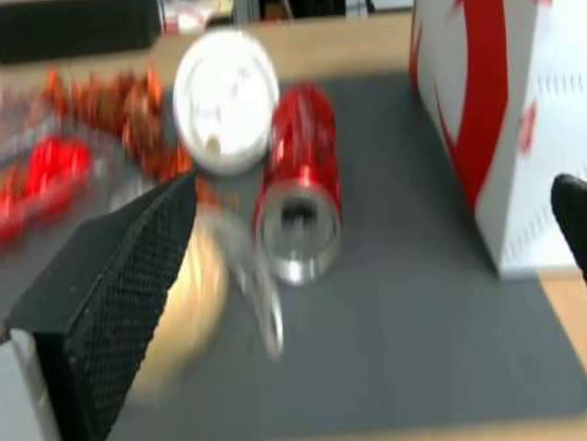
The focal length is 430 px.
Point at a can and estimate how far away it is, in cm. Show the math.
Position in the image: (298, 204)
Opposite edges: (261, 184), (339, 184)
Size in pixels = 339 - 261 = 78 px
Actual size ≈ 5.1 cm
Depth = focal length · actual size / size in pixels = 430 · 5.1 / 78 = 28.1 cm
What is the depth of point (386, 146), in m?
0.404
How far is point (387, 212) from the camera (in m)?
0.330
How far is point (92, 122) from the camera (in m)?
0.444
